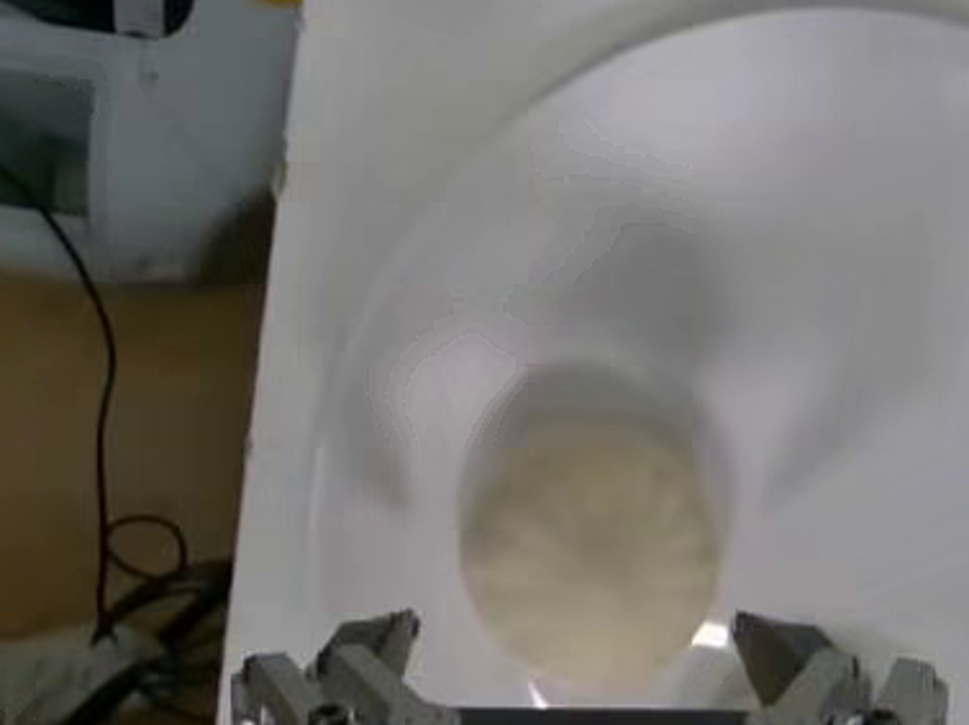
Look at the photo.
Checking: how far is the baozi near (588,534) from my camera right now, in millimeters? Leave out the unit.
278
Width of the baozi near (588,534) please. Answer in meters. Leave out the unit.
0.084
